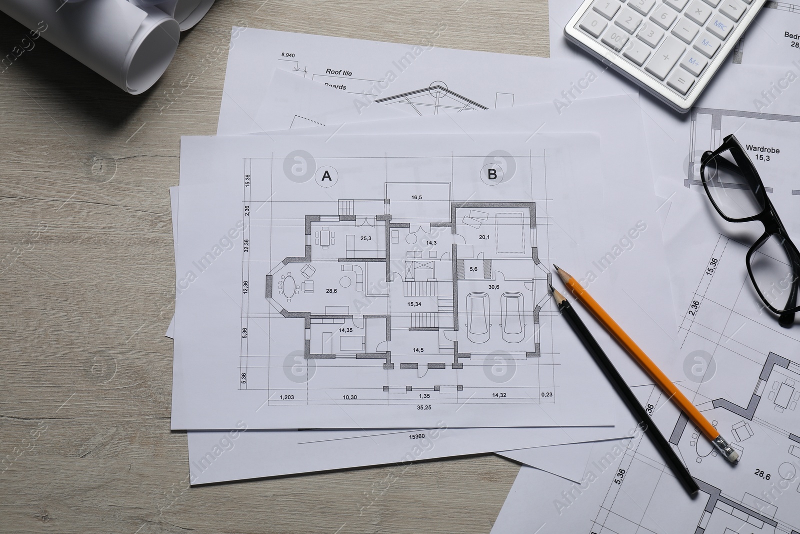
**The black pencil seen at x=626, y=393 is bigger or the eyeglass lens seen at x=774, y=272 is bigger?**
the black pencil

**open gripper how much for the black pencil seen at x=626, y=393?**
~0.8 cm

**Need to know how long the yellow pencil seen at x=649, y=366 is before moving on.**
~17.9 cm

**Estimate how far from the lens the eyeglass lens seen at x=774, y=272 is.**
~42.0 cm

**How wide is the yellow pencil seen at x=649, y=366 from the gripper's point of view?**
~0.8 cm

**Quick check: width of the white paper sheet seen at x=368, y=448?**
~28.6 cm

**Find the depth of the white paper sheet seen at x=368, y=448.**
~39.9 cm

